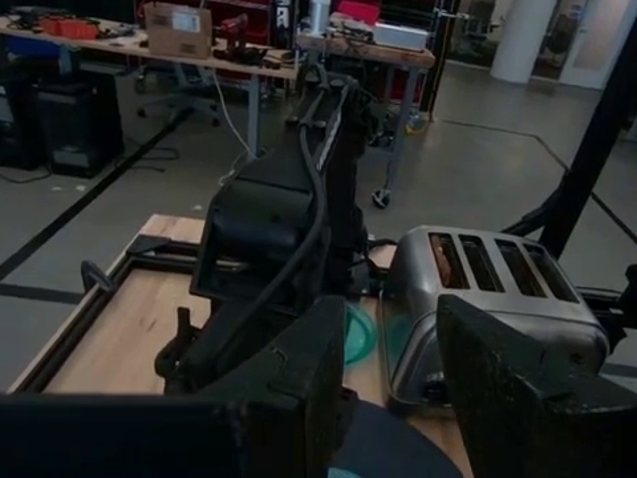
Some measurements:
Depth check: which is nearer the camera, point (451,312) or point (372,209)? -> point (451,312)
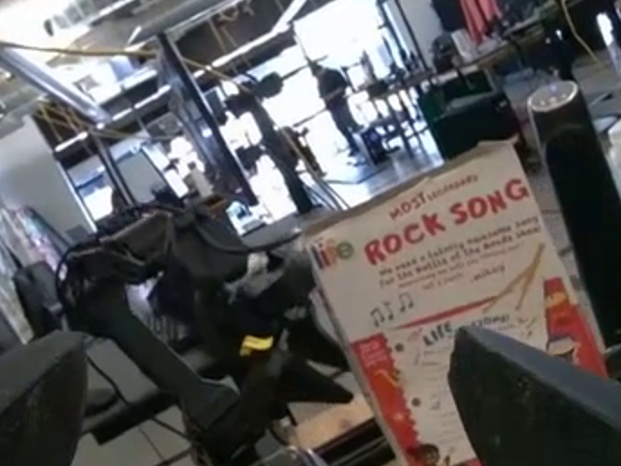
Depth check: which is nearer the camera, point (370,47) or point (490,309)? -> point (490,309)
